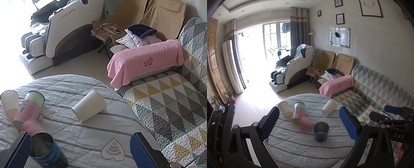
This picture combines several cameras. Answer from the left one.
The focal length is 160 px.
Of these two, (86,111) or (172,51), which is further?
(172,51)

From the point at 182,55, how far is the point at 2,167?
130.9 cm

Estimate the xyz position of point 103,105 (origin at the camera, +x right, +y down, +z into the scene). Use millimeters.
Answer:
(0, 63, 468)

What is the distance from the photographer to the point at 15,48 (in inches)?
103.11

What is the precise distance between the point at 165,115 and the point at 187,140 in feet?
0.676

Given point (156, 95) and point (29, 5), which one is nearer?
point (156, 95)

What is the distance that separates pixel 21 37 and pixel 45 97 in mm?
1868

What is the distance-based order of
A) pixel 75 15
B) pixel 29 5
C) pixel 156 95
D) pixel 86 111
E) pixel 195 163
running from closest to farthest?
pixel 86 111 < pixel 195 163 < pixel 156 95 < pixel 75 15 < pixel 29 5

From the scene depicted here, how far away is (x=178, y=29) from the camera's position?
125.0 centimetres

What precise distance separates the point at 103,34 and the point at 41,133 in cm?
165.9

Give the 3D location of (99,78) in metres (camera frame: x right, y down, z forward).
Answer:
(-0.037, -0.065, 1.805)

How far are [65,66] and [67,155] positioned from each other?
1736 mm

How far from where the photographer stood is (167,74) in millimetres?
1193

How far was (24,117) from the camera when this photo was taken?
0.412 m

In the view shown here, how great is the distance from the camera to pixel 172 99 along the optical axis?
99.7 cm

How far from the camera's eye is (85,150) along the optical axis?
394mm

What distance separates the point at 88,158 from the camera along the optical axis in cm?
37.7

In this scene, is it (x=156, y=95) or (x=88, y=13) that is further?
(x=88, y=13)

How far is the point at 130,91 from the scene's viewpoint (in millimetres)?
1061

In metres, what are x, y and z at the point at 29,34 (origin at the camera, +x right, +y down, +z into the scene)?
(-0.989, -0.696, 1.956)

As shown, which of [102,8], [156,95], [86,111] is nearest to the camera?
[86,111]

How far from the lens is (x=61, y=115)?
49.3 centimetres

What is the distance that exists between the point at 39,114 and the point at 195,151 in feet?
2.555
